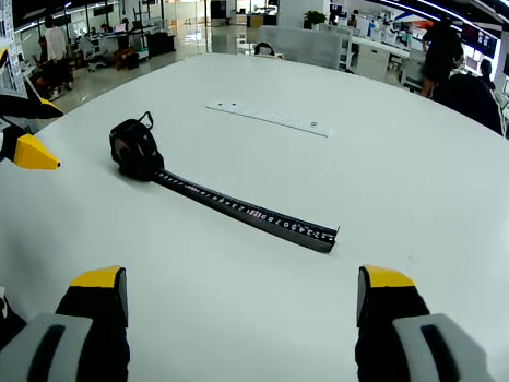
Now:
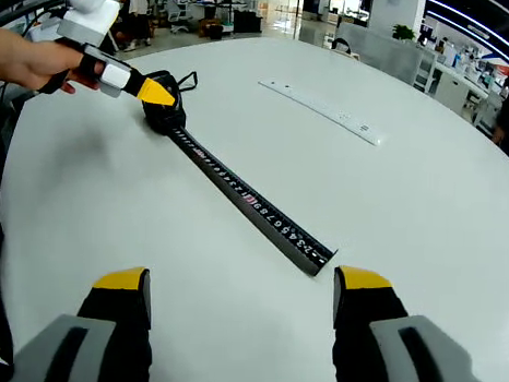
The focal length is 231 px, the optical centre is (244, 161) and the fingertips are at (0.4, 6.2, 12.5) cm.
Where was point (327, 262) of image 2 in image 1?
[334, 238]
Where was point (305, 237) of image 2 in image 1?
[311, 227]
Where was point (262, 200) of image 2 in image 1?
[265, 211]
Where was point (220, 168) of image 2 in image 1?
[217, 196]
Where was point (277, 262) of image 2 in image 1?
[293, 253]
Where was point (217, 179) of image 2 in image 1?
[219, 206]
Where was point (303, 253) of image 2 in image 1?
[315, 239]
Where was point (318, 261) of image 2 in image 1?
[328, 240]
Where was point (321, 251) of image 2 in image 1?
[328, 232]
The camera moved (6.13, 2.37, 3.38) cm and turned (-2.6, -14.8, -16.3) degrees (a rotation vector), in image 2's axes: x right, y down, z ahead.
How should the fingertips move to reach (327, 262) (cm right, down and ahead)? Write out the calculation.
Same point in image 1: (334, 238)
Lens distortion: significant, but it mostly cancels in the depth
Corrected for the turn = (334, 238) rotated by (2.6, 14.8, 16.3) degrees = (380, 270)
Parallax in x = 380 - 327 = 53 px
Pixels from centre = 380 - 244 = 136 px
Depth = (focal length × move right - pixels from centre × move ahead) / parallax = (231 × 6.13 - 136 × 3.38) / 53 = (1416.03 - 459.68) / 53 = 956.35 / 53 = 18.0 cm
Right of the camera ≈ 7.3 cm
Down from the camera ≈ 8.9 cm
Offset = (right, down, depth) - fingertips = (7.3, 8.9, 18.0) - (0.4, 6.2, 12.5) = (6.9, 2.7, 5.5) cm
If I closed now, would that point be between the fingertips? no
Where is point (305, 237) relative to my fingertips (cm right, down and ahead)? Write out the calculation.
Same point in image 1: (311, 227)
Lens distortion: small
Corrected for the turn = (311, 227) rotated by (2.6, 14.8, 16.3) degrees = (357, 249)
Parallax in x = 357 - 305 = 52 px
Pixels from centre = 357 - 244 = 113 px
Depth = (focal length × move right - pixels from centre × move ahead) / parallax = (231 × 6.13 - 113 × 3.38) / 52 = (1416.03 - 381.94) / 52 = 1034.09 / 52 = 19.9 cm
Right of the camera ≈ 5.6 cm
Down from the camera ≈ 7.0 cm
Offset = (right, down, depth) - fingertips = (5.6, 7.0, 19.9) - (0.4, 6.2, 12.5) = (5.2, 0.8, 7.4) cm
If I closed now, would that point be between the fingertips? no
